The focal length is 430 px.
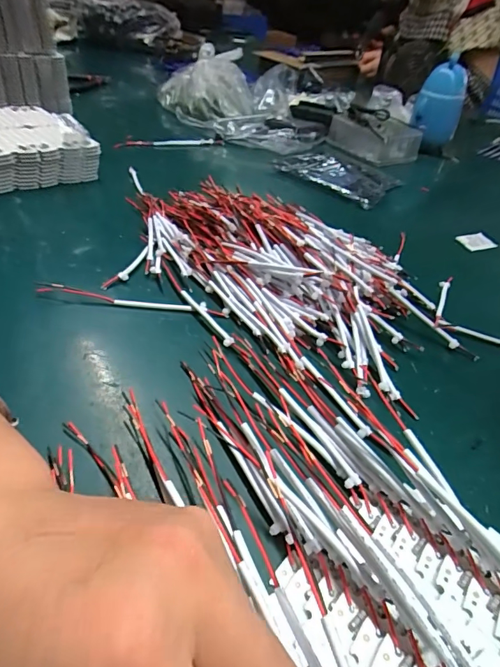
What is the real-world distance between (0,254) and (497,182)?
2.376 ft

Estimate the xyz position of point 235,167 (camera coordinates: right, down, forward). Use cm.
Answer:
(-2.4, -28.3, 73.0)

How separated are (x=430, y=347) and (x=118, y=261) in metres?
0.285

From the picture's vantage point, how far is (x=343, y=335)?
337 mm

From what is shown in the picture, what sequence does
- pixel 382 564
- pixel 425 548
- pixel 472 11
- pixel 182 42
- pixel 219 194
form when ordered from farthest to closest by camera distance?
1. pixel 182 42
2. pixel 472 11
3. pixel 219 194
4. pixel 425 548
5. pixel 382 564

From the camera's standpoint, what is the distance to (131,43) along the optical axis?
1207mm

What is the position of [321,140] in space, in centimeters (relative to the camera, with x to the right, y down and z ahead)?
(12.6, -34.2, 76.0)

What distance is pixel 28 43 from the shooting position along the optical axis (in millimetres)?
657

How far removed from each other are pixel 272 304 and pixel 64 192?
1.031 ft

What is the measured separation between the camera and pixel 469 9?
1.042 meters

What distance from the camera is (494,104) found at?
6.328ft

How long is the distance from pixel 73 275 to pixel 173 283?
0.087 meters

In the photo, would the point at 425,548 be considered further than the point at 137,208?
No

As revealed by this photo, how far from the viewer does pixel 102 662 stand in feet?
0.302

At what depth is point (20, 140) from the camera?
19.32 inches

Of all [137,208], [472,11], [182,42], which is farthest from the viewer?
[182,42]

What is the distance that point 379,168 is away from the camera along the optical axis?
0.688m

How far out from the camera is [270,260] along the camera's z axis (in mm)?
371

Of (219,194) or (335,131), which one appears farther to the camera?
(335,131)

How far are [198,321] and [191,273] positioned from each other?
0.193 ft

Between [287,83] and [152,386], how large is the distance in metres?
0.900

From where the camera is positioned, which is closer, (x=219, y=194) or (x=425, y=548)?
(x=425, y=548)

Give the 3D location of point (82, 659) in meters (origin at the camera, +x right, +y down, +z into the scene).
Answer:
(-0.036, 0.071, 0.093)
